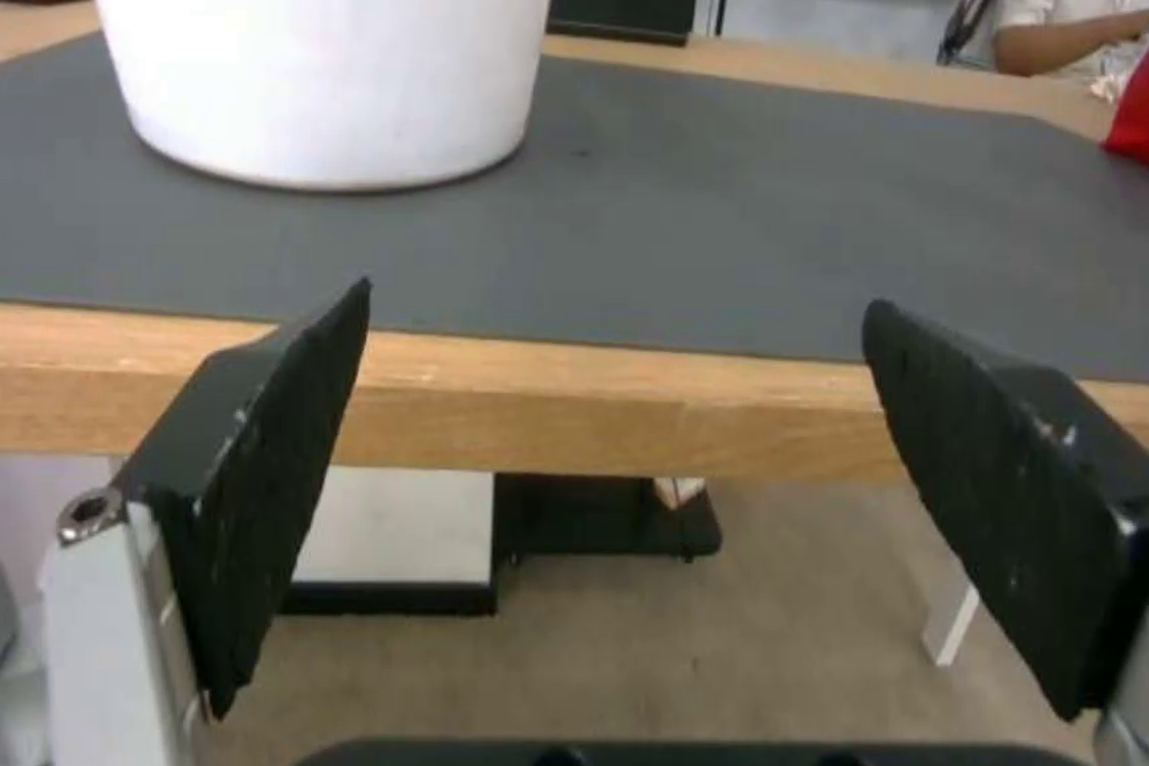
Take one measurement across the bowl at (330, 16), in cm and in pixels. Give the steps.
Real span ≈ 18.8 cm
Edges: (100, 16), (547, 16)
Span in the image = 547 - 100 = 447 px
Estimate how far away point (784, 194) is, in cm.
35.2
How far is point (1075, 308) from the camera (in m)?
0.284
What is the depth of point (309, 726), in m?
0.928
